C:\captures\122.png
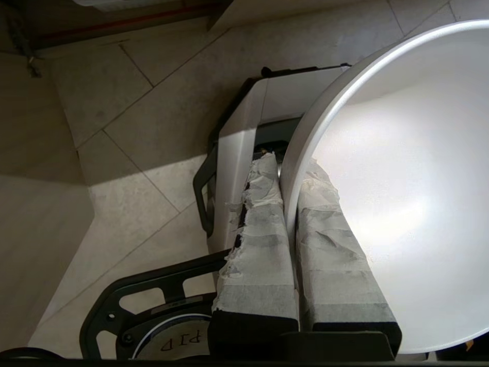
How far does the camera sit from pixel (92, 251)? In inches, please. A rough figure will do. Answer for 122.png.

39in

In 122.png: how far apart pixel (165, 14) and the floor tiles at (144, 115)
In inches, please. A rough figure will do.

10in

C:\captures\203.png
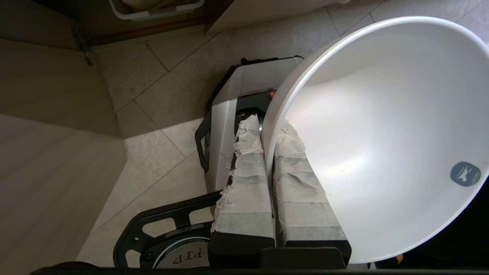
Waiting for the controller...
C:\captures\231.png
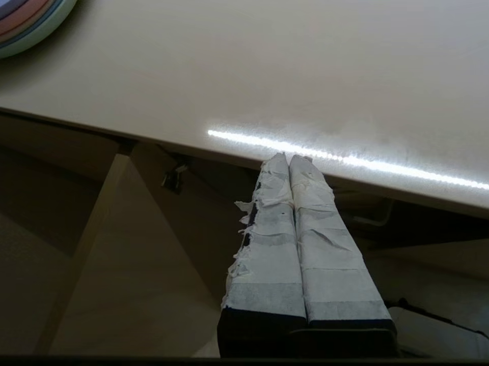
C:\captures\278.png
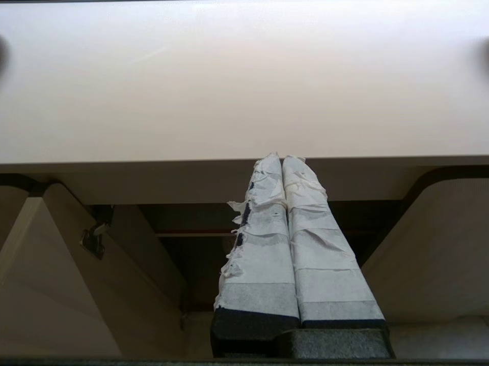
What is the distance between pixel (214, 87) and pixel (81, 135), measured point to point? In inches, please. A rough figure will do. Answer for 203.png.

21in

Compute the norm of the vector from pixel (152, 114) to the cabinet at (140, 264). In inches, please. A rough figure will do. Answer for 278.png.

13in

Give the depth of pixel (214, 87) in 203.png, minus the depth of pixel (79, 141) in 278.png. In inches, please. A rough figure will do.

28in

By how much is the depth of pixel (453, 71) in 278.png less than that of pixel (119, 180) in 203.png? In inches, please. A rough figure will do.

26in

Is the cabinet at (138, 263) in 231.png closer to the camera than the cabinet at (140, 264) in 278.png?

yes

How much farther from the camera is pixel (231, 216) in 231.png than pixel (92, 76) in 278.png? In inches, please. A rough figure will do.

15in

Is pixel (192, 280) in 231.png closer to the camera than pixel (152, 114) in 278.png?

no

